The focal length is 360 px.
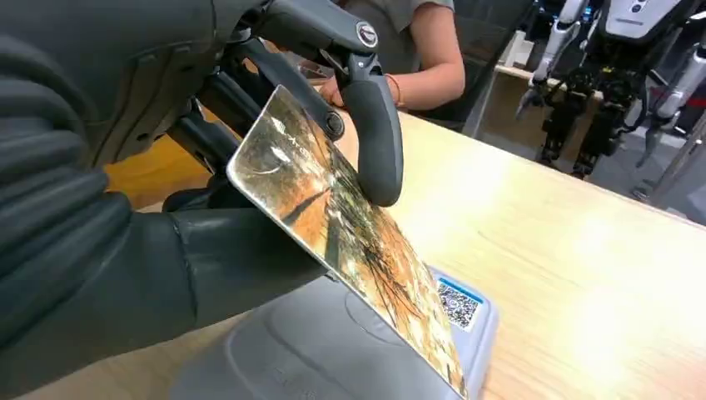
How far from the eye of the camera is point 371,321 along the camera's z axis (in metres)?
0.14

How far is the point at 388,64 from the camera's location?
0.76m
